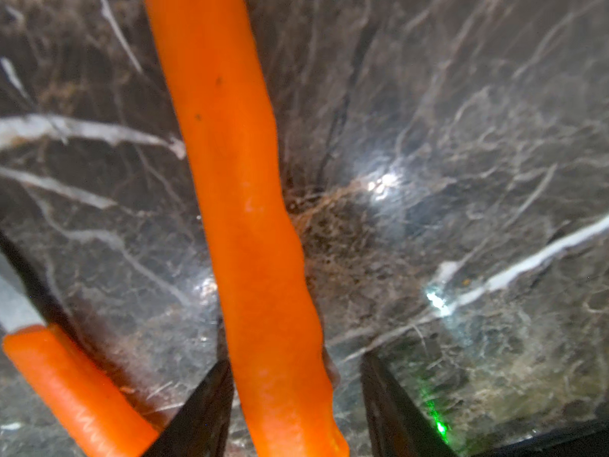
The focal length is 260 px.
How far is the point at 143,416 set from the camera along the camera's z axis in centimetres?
10.5

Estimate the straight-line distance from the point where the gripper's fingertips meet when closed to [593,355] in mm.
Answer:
116

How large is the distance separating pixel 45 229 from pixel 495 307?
0.456 feet

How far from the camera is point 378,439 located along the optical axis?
0.272 ft

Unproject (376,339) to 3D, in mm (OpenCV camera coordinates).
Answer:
(26, 37, 93)

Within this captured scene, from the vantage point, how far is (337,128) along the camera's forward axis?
0.197ft

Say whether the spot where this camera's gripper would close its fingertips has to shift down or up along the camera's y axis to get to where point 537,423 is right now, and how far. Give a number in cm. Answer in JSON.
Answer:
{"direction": "down", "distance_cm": 3.6}

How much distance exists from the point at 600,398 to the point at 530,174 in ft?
0.401

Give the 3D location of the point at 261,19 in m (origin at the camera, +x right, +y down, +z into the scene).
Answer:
(-0.009, -0.039, 0.050)

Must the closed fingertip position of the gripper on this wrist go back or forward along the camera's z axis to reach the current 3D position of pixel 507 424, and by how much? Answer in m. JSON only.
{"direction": "forward", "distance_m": 0.028}

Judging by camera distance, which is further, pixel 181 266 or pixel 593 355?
pixel 593 355

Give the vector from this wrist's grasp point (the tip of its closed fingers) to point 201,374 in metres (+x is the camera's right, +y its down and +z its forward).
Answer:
(-0.037, 0.001, 0.000)

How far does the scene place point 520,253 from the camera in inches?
3.12

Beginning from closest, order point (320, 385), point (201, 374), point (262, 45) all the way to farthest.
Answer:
point (262, 45) < point (320, 385) < point (201, 374)

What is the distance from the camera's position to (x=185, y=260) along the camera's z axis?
74 millimetres

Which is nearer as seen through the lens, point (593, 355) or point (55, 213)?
point (55, 213)

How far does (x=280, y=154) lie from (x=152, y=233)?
4.1 cm

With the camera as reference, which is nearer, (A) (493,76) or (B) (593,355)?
(A) (493,76)

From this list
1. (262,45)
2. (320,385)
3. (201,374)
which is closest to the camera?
(262,45)

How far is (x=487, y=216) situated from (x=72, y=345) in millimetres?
132

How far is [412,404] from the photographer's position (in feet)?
0.233

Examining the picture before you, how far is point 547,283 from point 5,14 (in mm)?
152

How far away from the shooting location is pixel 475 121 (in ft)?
0.202

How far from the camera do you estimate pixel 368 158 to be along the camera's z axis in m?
0.064

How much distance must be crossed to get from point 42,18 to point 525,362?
17.2cm

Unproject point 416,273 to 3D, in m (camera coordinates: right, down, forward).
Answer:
(0.035, 0.013, 0.080)

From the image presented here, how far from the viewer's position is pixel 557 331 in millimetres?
96
